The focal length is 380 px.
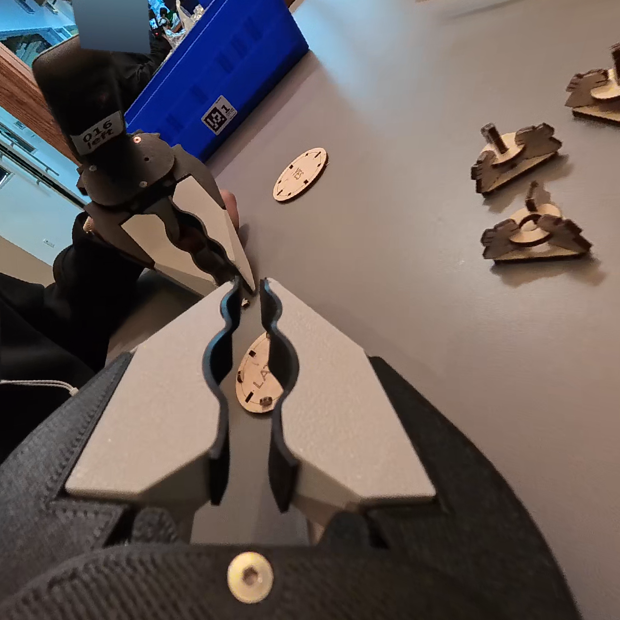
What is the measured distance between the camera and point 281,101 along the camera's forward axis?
1.451 ft

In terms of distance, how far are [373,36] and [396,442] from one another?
0.406m

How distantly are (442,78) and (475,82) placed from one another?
3.1cm

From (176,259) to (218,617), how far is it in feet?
0.769

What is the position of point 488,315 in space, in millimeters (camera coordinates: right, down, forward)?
(65, 2, 156)

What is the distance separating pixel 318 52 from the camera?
44.7cm

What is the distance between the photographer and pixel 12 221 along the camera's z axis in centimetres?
337.8

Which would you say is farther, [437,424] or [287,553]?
[437,424]

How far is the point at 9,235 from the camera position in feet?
10.569

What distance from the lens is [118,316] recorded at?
15.90 inches

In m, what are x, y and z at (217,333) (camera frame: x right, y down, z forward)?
(-0.026, 0.006, 0.099)

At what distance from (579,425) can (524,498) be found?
1.03 inches

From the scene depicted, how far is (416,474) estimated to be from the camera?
70 mm

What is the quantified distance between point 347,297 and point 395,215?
0.053 m

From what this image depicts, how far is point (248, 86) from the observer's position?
47.1 cm

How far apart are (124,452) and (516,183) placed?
0.612 feet

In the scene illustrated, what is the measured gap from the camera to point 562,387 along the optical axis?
0.424 feet

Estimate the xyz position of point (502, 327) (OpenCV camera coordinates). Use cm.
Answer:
(6.7, 0.6, 15.0)

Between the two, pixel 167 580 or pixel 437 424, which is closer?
pixel 167 580

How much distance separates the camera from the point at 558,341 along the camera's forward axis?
0.137 meters
